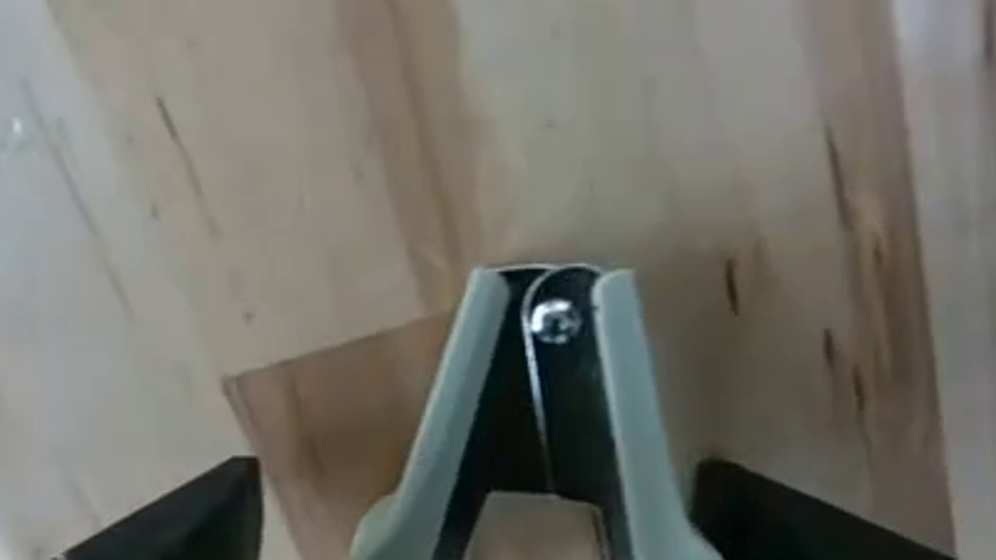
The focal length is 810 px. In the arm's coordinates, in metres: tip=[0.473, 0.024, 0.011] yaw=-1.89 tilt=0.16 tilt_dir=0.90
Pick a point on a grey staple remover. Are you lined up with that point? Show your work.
Grey staple remover: at (576, 429)
Going straight down, the gripper lands at: (487, 513)
Offset right in the picture ≈ 0.010 m
Offset up in the picture ≈ 0.020 m
Picture right, in the arm's axes = (cos(yaw), sin(yaw)) = (cos(-1.89), sin(-1.89)) = (-0.314, -0.949)
Picture up, in the arm's axes = (-sin(yaw), cos(yaw)) = (0.949, -0.314)
Move = offset right · picture right + offset up · picture up = 0.010 · (-0.314, -0.949) + 0.020 · (0.949, -0.314) = (0.016, -0.016) m
Target = tip + move = (0.473, 0.024) + (0.016, -0.016) = (0.489, 0.008) m
Distance to move = √(0.016² + (-0.016)²) = 0.023 m
Lined up (within 0.02 m)? 0.023 ≥ 0.02, so no
